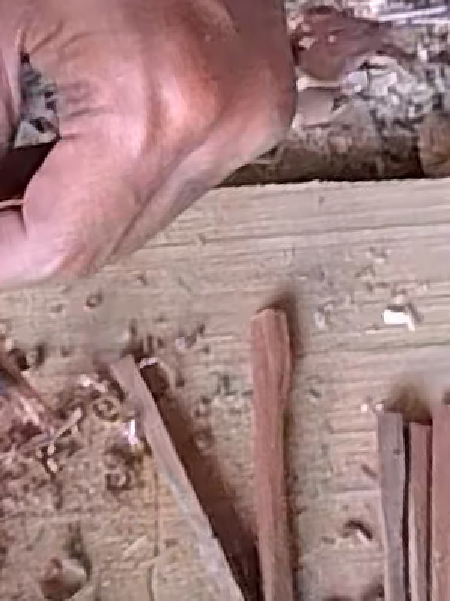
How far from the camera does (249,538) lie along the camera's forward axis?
0.289 meters

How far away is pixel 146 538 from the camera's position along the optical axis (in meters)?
0.293

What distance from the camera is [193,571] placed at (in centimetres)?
28.8

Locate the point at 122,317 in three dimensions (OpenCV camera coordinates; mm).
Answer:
(-37, 6, 323)

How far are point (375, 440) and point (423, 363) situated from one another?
0.033m

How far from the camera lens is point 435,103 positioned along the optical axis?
1.208ft

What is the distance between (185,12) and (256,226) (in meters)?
0.153

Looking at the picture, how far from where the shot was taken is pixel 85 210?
0.189 metres

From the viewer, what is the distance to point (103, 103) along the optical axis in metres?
0.183

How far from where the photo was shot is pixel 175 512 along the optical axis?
0.970 ft

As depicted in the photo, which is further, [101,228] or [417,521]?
[417,521]

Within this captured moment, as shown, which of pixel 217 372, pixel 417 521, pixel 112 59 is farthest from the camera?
pixel 217 372

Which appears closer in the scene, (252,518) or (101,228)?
(101,228)

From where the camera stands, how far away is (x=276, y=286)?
12.75 inches

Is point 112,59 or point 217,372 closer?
point 112,59

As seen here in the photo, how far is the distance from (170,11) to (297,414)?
16.0 cm

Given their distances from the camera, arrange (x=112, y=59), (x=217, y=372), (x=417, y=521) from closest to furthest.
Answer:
(x=112, y=59) < (x=417, y=521) < (x=217, y=372)

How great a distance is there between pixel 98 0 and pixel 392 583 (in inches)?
7.64

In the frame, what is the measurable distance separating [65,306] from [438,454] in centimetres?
14.4

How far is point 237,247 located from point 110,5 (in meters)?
0.156

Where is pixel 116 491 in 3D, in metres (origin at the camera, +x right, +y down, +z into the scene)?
(-0.037, 0.066, 0.299)

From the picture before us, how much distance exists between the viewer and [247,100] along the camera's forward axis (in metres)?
0.192

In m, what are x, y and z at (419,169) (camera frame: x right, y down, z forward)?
(0.076, -0.051, 0.348)
